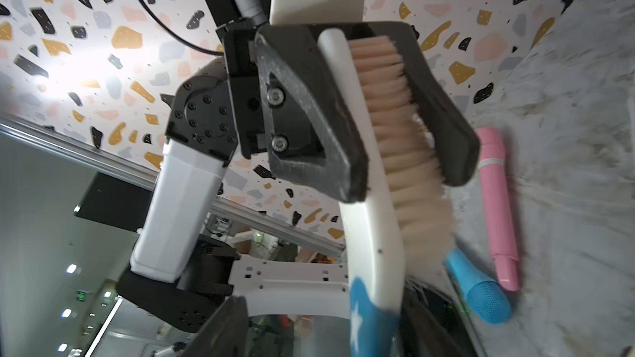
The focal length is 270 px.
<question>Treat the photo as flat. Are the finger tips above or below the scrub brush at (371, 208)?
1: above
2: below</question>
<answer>2: below</answer>
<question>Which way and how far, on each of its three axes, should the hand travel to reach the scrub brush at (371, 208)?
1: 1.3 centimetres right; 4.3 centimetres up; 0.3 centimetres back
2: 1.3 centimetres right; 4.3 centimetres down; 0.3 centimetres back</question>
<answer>1: 1.3 centimetres right; 4.3 centimetres up; 0.3 centimetres back</answer>
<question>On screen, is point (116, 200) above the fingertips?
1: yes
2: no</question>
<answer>1: yes</answer>
